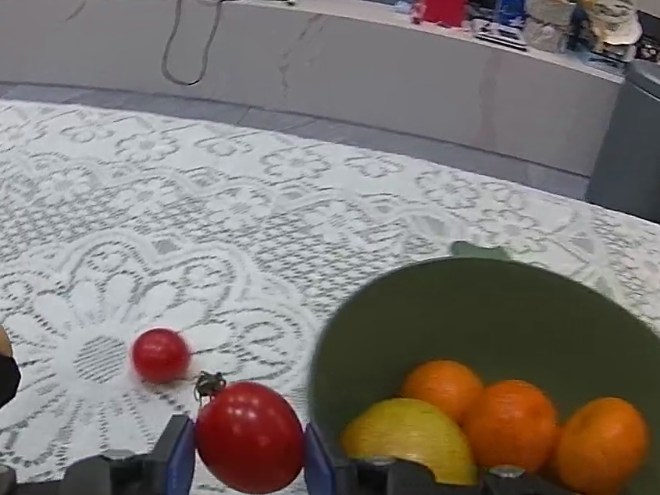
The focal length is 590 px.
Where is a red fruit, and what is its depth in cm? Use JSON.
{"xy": [249, 436], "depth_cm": 14.0}
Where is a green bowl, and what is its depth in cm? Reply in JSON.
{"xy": [509, 319], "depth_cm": 28.7}
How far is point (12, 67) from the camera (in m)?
1.708
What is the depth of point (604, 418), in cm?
21.2
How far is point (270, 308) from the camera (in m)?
0.369
